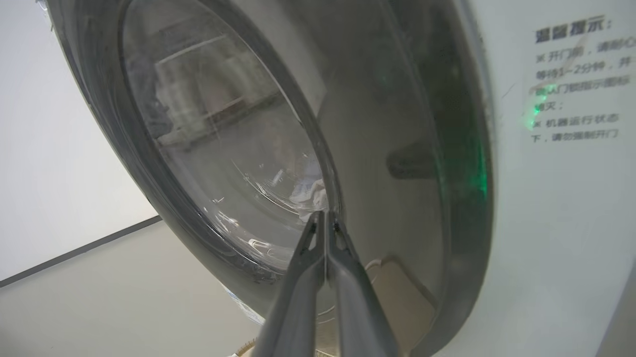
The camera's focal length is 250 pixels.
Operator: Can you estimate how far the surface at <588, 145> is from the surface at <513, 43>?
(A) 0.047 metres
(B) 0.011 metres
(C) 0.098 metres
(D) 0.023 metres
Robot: A
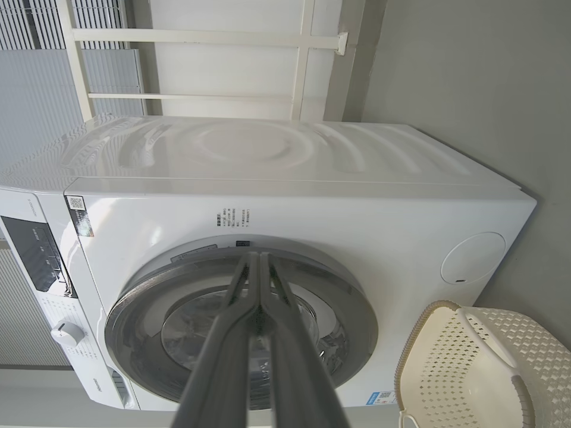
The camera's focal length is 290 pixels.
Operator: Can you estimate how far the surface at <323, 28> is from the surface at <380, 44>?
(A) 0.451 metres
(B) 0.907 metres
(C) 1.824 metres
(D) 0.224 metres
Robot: D
